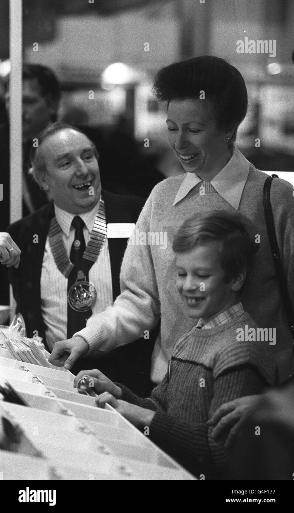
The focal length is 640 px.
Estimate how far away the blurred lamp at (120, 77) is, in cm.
221.9
